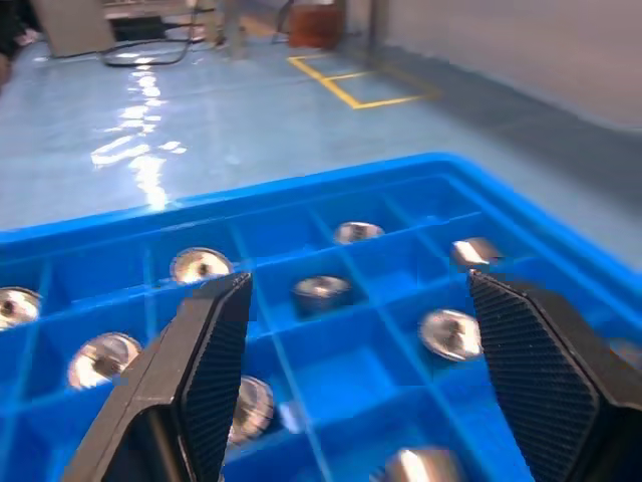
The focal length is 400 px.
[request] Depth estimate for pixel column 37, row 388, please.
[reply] 18 cm
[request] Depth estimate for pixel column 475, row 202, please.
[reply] 25 cm
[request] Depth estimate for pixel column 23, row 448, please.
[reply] 16 cm
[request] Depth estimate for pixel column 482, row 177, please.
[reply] 26 cm
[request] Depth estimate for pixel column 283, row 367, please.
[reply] 18 cm
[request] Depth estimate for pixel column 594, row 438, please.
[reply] 6 cm
